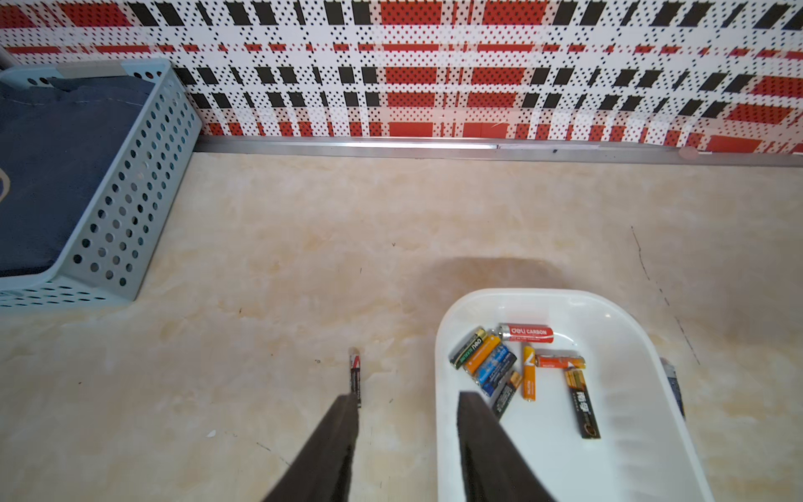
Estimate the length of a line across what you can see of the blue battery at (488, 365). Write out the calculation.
Actual size ≈ 4.2 cm
Edge pixels: (476, 382), (505, 346)
Size in the image = √((505 − 476)² + (382 − 346)²) = 46 px
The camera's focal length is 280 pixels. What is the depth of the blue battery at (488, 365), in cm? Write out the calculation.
Depth = focal length × actual size / size in the image = 280 × 4.2 / 46 = 25.6 cm
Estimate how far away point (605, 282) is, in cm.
31.2
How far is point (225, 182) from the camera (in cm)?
38.4
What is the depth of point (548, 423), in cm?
24.6
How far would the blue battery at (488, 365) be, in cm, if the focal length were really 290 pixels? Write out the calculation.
Depth = focal length × actual size / size in the image = 290 × 4.2 / 46 = 26.5 cm
